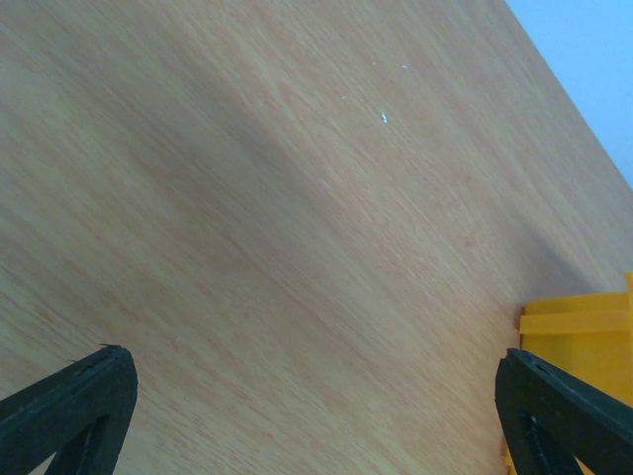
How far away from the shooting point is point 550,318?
0.272 m

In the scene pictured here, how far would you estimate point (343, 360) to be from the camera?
20.0 cm

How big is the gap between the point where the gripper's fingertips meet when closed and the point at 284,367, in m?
0.092

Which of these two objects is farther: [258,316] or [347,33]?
[347,33]

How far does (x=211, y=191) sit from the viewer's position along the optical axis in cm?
18.4

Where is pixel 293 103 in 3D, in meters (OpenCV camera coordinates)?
(-0.012, -0.077, 0.227)

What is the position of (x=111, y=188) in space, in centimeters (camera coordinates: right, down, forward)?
(-8.4, -1.9, 16.1)

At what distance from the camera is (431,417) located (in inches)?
8.74

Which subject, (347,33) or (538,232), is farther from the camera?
(538,232)

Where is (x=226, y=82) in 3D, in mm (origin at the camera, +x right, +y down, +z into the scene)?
(-46, -81, 205)

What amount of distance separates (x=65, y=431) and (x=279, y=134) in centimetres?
17.4

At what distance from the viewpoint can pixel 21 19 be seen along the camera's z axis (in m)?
0.159

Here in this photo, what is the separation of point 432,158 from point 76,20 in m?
0.229

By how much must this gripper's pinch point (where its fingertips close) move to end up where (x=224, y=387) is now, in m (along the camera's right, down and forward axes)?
(-0.039, 0.031, 0.069)

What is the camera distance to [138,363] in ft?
0.490

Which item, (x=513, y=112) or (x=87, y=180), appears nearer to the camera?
(x=87, y=180)

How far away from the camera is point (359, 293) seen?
21.7 centimetres

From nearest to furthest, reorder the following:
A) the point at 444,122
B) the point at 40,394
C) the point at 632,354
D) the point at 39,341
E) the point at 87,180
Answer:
the point at 40,394 → the point at 39,341 → the point at 87,180 → the point at 632,354 → the point at 444,122

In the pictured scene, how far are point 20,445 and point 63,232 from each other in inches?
4.16

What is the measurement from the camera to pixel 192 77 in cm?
19.5

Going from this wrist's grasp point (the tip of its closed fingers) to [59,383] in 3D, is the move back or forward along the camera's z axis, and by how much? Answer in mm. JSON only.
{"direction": "back", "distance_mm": 24}

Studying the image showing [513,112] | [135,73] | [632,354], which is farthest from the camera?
[513,112]

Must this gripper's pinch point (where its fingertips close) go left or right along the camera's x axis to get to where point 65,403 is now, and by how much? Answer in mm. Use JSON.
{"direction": "left", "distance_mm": 46}

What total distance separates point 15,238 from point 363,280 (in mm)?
161

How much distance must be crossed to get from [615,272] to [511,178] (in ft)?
0.617

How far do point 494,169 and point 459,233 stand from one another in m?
0.088

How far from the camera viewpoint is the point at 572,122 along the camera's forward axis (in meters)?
0.458
